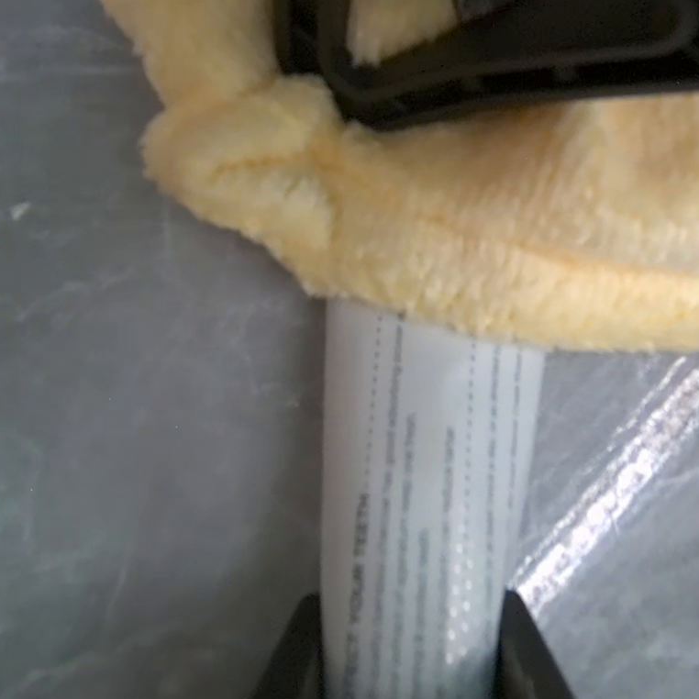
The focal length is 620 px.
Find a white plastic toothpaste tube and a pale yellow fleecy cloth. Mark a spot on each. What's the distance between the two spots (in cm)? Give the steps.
White plastic toothpaste tube: pixel (428, 416), depth ≈ 8.6 cm
Pale yellow fleecy cloth: pixel (692, 222), depth ≈ 8.4 cm
Difference in the image plane ≈ 4.4 cm
Depth difference = 8.6 - 8.4 = 0.2 cm
Straight-line distance = √(difference in the image plane² + depth difference²) = √(4.4² + 0.2²) = 4.4 cm
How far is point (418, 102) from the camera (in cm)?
8.8
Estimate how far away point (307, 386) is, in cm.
10.5
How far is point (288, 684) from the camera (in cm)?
7.4
